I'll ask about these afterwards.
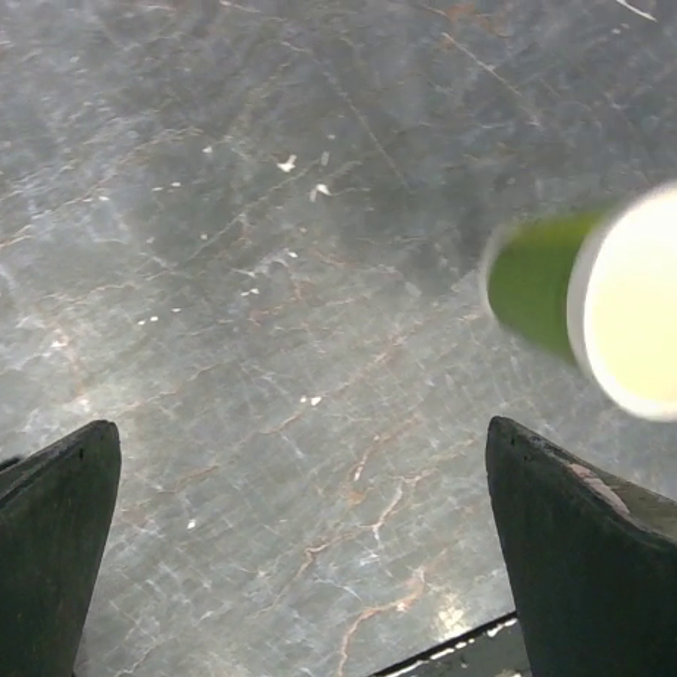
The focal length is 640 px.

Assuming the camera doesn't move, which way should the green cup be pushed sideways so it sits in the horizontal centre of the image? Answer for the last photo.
Left.

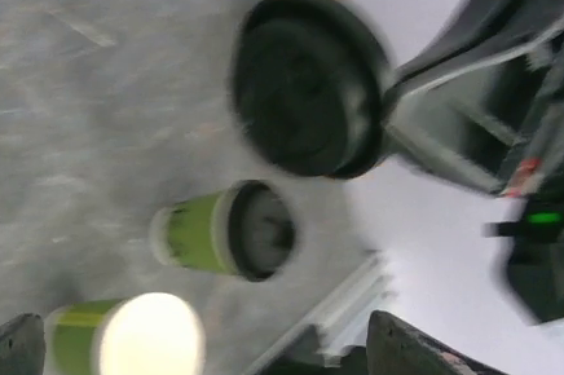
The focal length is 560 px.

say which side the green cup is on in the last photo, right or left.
Left.

